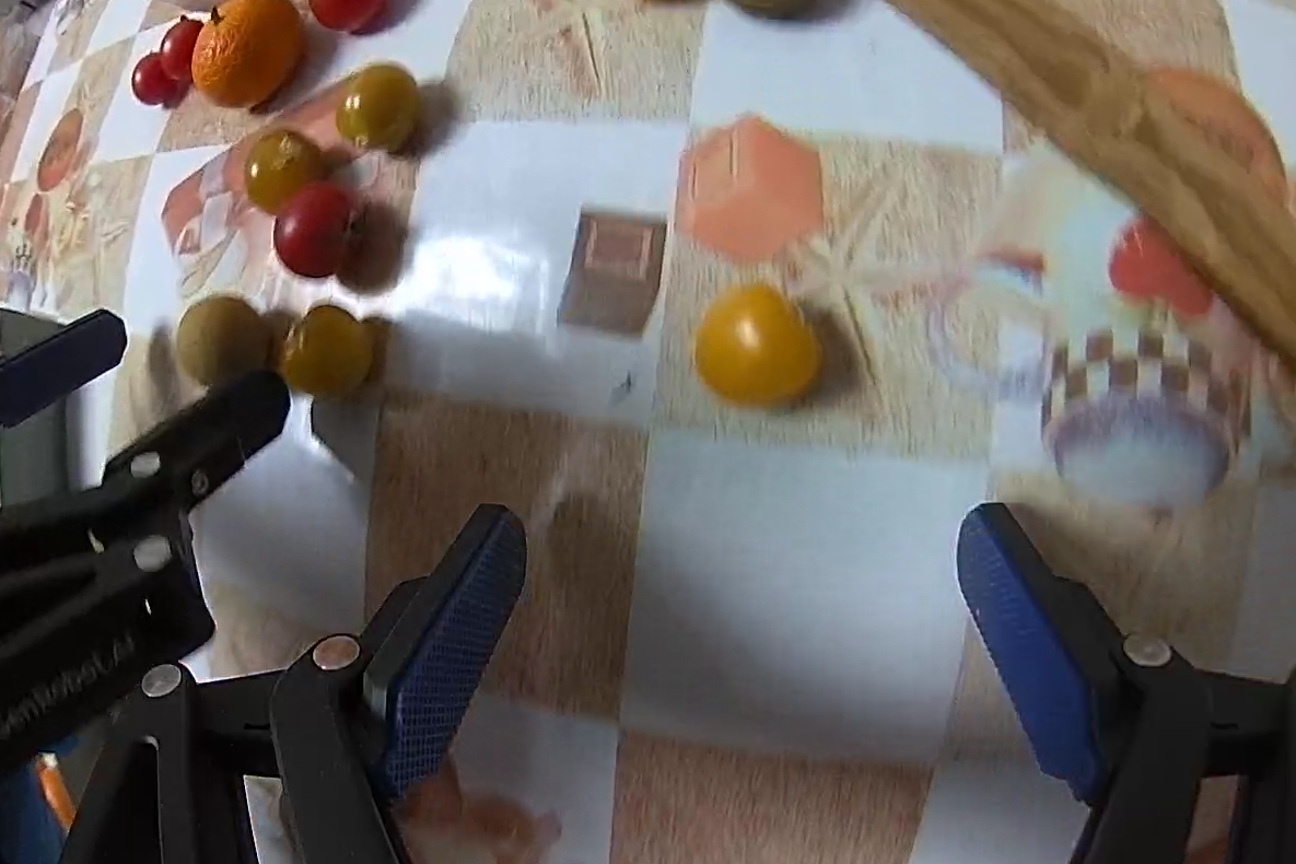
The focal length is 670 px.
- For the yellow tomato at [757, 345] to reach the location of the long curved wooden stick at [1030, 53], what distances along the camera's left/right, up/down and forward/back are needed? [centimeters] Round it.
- 6 cm right, 6 cm up, 1 cm forward.
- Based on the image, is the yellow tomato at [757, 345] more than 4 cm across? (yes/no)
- No.
